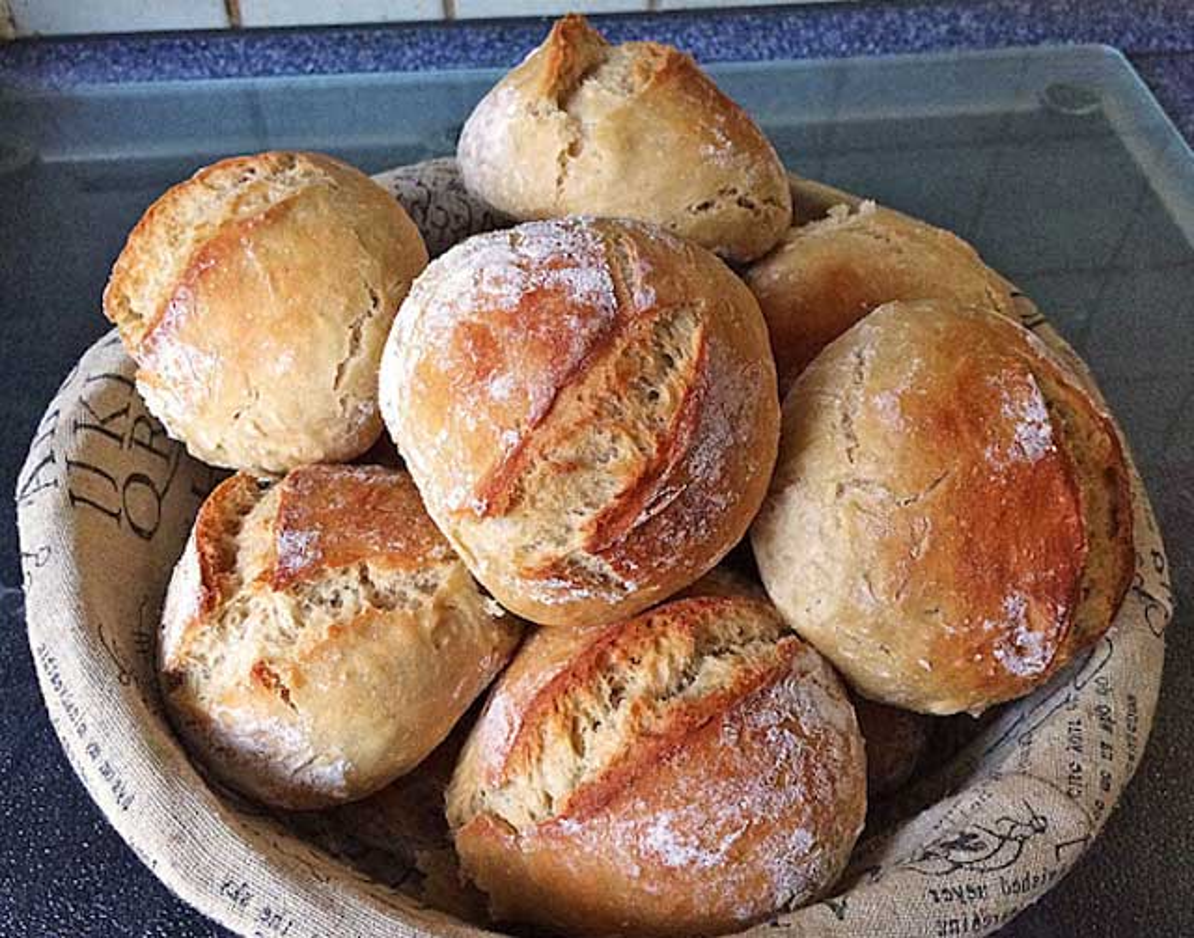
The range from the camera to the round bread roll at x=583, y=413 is 39.9 cm.
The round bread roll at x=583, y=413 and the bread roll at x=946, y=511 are 8.4 cm apart.
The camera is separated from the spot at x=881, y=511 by 41.1 cm.
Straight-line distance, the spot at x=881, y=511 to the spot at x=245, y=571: 14.7 cm.
